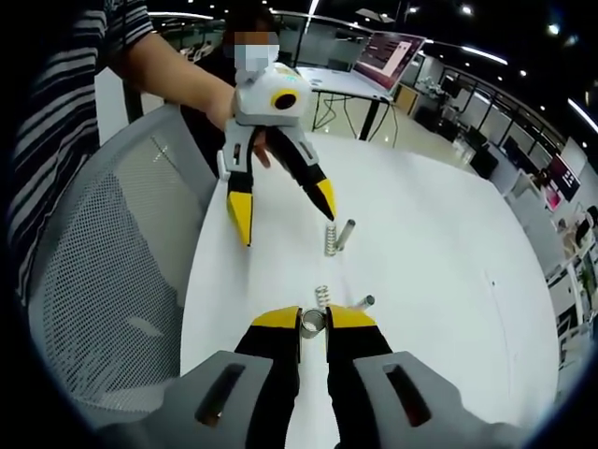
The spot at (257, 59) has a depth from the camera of 0.14 metres.
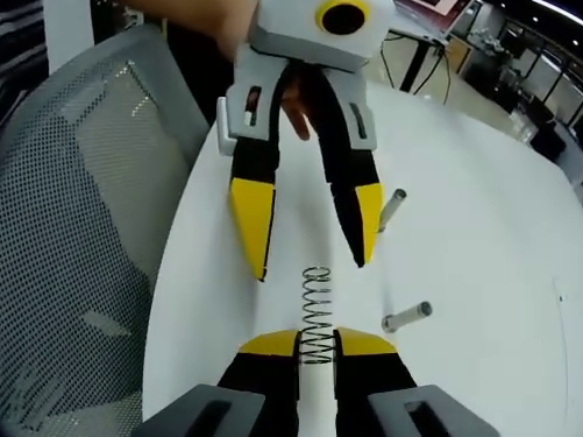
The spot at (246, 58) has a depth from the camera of 0.12 metres.
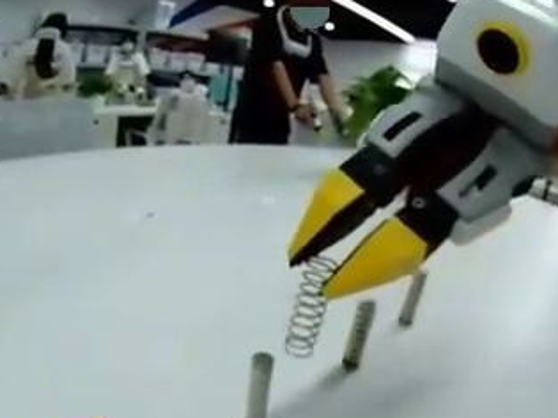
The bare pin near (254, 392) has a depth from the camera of 0.19 metres.
